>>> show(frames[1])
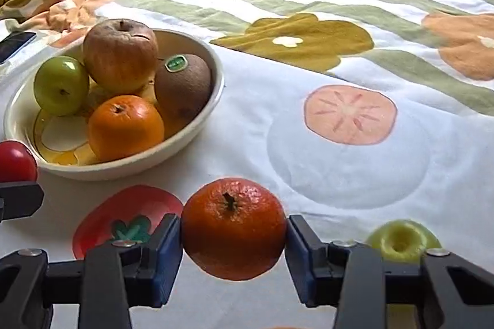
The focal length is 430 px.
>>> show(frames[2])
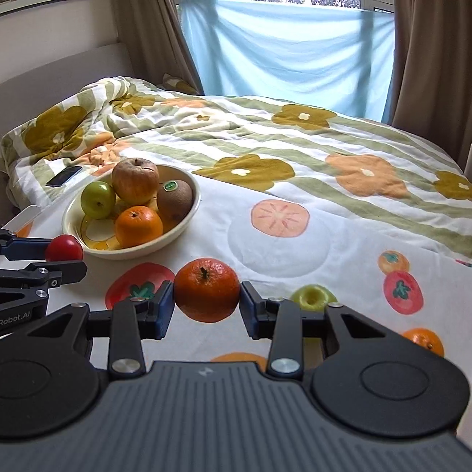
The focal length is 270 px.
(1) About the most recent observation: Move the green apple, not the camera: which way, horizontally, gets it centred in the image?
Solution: right
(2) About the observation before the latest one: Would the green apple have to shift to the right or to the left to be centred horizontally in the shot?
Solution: right
